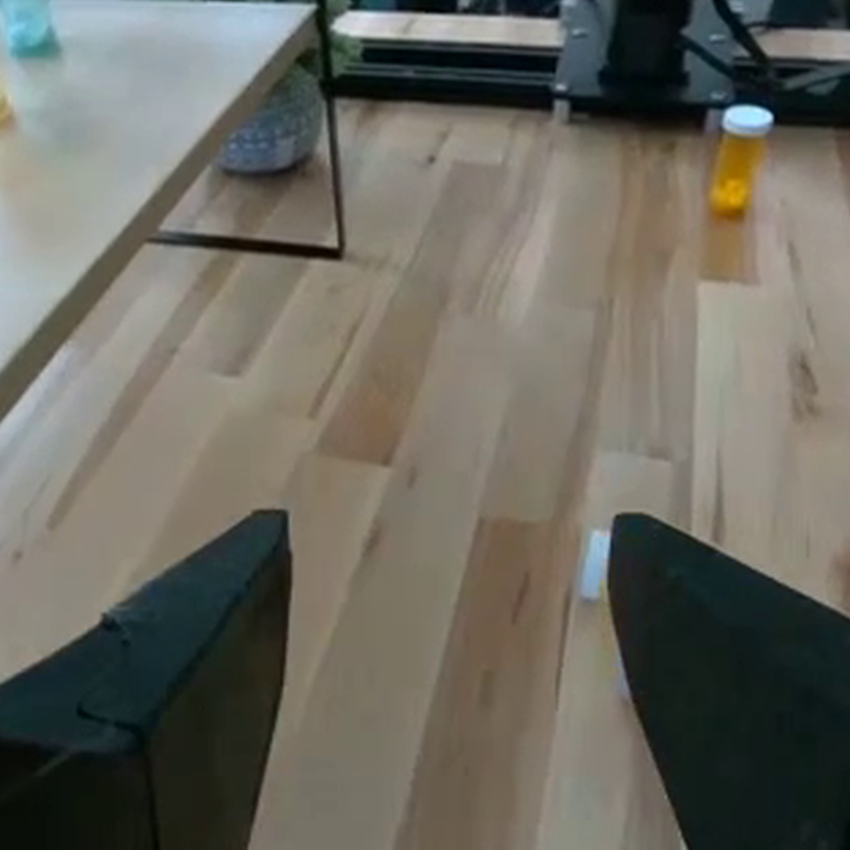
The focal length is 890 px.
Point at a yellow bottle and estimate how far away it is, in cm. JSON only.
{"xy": [747, 121], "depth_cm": 50.7}
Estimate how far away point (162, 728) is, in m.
0.06
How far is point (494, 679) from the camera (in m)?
0.33
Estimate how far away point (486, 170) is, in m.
0.60
